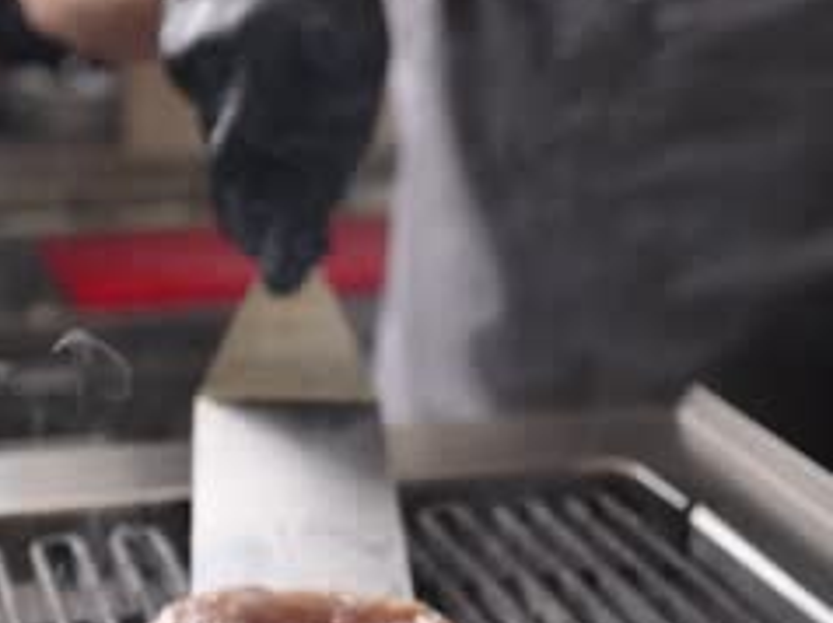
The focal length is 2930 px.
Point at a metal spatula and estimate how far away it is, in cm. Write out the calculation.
Location: (292, 456)
Endpoints: (274, 299), (306, 586)
Size in the image = √((306 − 274)² + (586 − 299)²) = 289 px
Actual size ≈ 10.2 cm
Depth = focal length × actual size / size in the image = 2930 × 10.2 / 289 = 103.4 cm
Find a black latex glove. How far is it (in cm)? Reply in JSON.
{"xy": [274, 50], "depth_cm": 102.7}
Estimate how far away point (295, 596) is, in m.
0.969
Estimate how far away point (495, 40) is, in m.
1.315
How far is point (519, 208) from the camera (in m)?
1.314
